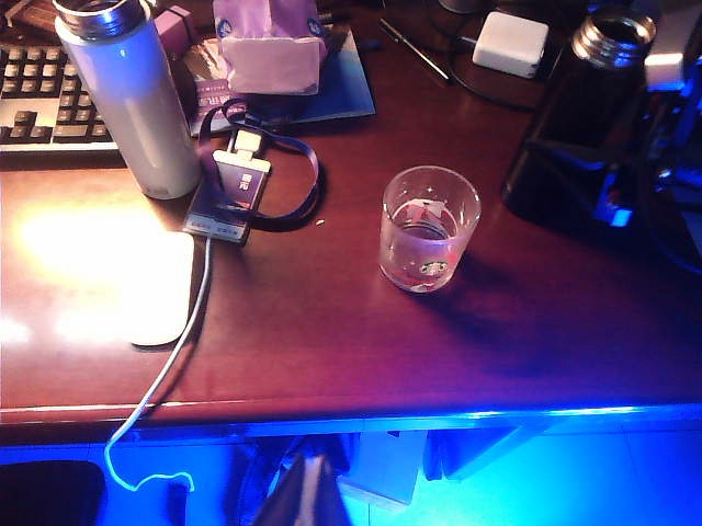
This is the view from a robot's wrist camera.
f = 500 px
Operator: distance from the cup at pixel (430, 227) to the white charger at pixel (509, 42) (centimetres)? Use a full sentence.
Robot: The distance of the cup at pixel (430, 227) from the white charger at pixel (509, 42) is about 30.3 centimeters.
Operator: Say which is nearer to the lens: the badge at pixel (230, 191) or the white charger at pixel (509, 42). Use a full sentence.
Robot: Of the badge at pixel (230, 191) and the white charger at pixel (509, 42), the shallower in depth is the badge.
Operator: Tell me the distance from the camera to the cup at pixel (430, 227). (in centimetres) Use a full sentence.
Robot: The depth of the cup at pixel (430, 227) is 45.6 centimeters.
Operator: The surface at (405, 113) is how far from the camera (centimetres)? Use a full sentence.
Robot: Along the camera's viewing axis, the surface at (405, 113) is 57.6 centimeters out.
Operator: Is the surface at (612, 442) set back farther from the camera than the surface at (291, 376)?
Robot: Yes
